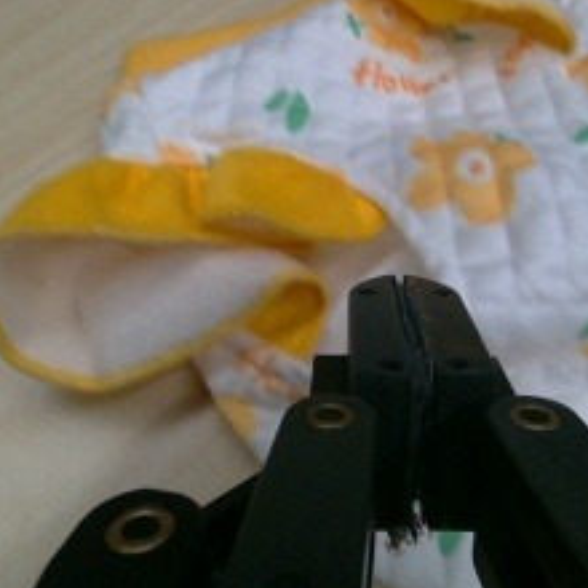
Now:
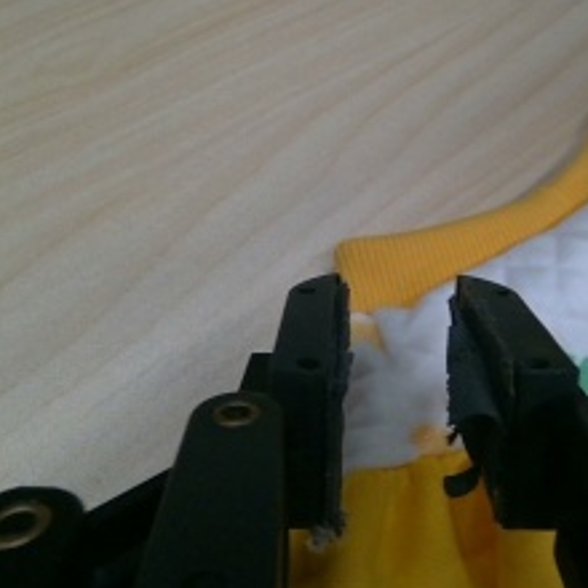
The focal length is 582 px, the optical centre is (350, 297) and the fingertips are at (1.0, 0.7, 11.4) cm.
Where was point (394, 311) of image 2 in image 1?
[151, 77]
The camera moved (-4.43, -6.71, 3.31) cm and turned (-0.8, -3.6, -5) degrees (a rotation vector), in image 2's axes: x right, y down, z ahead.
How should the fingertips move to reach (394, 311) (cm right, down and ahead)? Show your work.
In image 1: (151, 77)
Lens distortion: small
With the camera's turn undone = (151, 77) rotated by (0.8, 3.6, 5) degrees = (210, 57)
Disparity in y = 57 - 311 = -254 px
Pixels from centre = 57 - 297 = -240 px
Depth = (focal length * move down - pixels from centre * move ahead) / disparity = (582 * (-6.71) - (-240) * 3.31) / (-254) = (-3905.22 - (-794.4)) / (-254) = -3110.82 / (-254) = 12.2 cm
Right of the camera = (x - centre x) * depth / focal length = (394 - 350) * 12.2 / 582 = 0.9 cm
Down from the camera = (y - centre y) * depth / focal length = (311 - 297) * 12.2 / 582 = 0.3 cm
Offset = (right, down, depth) - fingertips = (0.9, 0.3, 12.2) - (1.0, 0.7, 11.4) = (-0.1, -0.4, 0.8) cm
Would closing now pinch that exact spot? maybe
